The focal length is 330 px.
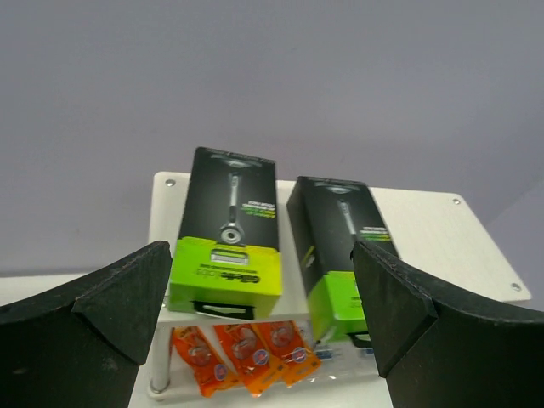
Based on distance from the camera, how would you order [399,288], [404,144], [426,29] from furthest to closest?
1. [404,144]
2. [426,29]
3. [399,288]

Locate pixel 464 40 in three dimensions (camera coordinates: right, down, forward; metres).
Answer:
(0.265, -0.234, 0.458)

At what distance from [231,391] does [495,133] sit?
25.99 inches

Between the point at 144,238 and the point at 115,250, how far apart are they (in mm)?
66

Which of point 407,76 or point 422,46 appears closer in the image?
point 422,46

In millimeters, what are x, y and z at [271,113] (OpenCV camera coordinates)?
(-4, -136, 476)

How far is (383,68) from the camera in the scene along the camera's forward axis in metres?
0.463

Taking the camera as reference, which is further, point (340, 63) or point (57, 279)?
point (57, 279)

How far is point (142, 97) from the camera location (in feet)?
1.356

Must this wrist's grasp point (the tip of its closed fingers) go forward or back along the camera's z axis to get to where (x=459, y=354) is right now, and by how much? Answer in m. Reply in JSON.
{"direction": "back", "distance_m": 0.084}

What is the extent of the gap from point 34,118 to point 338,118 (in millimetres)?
409

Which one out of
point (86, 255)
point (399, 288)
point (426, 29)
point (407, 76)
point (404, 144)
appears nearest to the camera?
point (399, 288)

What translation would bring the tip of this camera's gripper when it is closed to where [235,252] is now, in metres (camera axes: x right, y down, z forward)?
(-0.030, 0.024, 0.153)

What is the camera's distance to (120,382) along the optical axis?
100mm

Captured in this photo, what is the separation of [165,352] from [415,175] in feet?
1.791

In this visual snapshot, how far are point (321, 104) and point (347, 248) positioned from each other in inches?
9.42

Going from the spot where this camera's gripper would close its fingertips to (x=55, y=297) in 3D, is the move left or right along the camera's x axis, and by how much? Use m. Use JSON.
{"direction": "left", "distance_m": 0.048}

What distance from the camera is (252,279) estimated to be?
29.0 cm

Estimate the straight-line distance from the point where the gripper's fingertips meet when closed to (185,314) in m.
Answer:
0.193

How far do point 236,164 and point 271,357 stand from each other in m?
0.355

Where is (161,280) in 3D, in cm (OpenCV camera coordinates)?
(-4.6, 2.9, 13.6)

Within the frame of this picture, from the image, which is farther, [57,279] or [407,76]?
[57,279]

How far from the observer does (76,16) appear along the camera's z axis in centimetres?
33.3

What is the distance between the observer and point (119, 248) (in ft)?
2.091

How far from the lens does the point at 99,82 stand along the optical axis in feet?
1.273

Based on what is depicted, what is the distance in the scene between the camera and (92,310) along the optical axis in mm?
85

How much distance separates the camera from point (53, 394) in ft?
0.240
